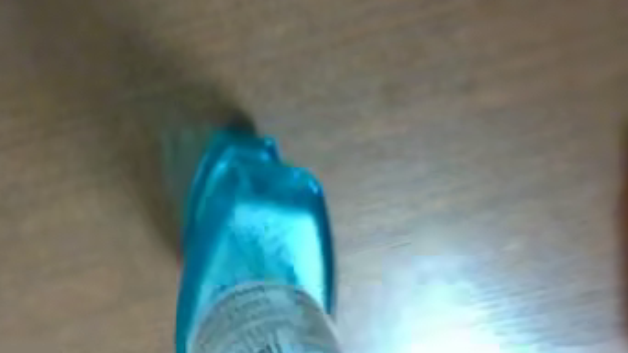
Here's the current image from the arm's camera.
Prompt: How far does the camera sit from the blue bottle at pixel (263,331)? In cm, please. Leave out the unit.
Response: 11.0

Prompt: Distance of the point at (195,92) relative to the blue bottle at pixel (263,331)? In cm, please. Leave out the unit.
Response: 16.7

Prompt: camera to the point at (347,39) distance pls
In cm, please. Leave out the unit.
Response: 26.7

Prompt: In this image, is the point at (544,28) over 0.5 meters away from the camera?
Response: No

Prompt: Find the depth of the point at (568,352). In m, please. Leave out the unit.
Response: 0.317

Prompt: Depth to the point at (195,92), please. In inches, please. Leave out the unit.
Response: 10.1

